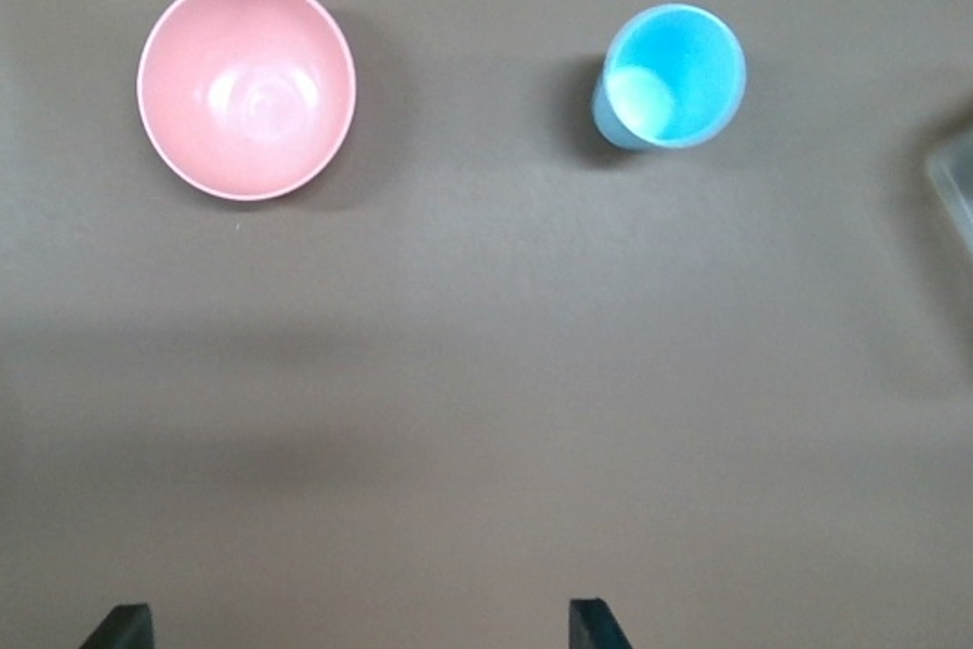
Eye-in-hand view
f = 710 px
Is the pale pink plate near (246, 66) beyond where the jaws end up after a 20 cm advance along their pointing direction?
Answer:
Yes.
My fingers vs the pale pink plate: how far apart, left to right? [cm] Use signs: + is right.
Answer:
-9.5
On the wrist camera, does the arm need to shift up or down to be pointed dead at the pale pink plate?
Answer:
up
